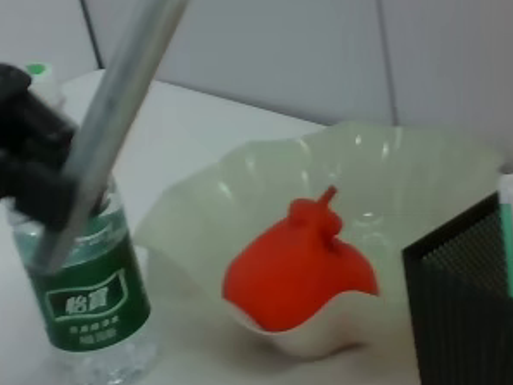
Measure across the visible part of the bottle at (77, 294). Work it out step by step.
True size: about 5.5 cm
Edge pixels: (39, 305), (141, 278)
Size in pixels = sqrt((141 - 39)^2 + (305 - 278)^2) = 106 px
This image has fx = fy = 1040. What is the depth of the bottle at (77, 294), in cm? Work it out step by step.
Depth = focal length * true size / size in pixels = 1040 * 5.5 / 106 = 54.0 cm
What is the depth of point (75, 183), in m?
0.404
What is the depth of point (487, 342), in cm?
40.4
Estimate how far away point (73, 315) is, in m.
0.548
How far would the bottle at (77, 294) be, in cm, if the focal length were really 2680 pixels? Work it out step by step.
Depth = focal length * true size / size in pixels = 2680 * 5.5 / 106 = 139.1 cm
